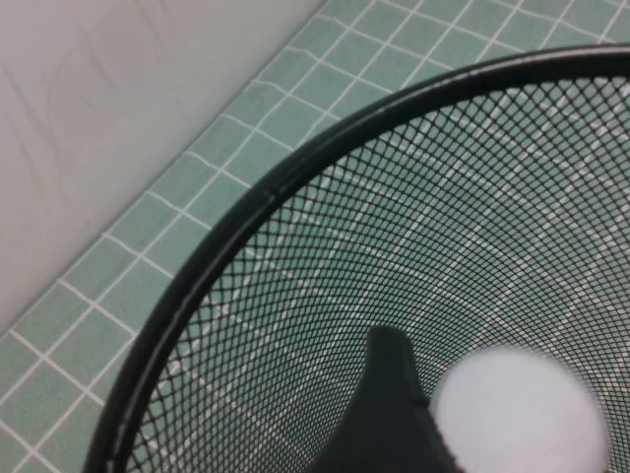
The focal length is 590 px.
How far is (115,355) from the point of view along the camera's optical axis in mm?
406

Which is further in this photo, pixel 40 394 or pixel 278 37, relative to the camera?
pixel 278 37

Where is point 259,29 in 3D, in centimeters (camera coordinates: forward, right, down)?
(52.4, -4.6, -18.9)

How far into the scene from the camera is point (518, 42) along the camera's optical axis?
0.493 meters

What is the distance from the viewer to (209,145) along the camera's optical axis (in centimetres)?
47.9

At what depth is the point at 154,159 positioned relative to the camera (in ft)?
1.574

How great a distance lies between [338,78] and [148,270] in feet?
0.724

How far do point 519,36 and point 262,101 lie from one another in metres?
0.219

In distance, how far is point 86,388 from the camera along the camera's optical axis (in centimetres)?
39.7

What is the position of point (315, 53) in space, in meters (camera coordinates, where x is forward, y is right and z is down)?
(0.512, 0.004, -0.164)

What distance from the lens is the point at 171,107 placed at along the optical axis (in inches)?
19.06

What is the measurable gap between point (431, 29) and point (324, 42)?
0.092 m

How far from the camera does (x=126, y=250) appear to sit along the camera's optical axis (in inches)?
17.37

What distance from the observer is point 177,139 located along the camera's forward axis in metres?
0.488

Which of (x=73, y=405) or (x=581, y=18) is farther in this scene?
(x=581, y=18)

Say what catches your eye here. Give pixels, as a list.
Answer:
- white cap (517, 414)

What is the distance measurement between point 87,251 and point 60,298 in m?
0.038
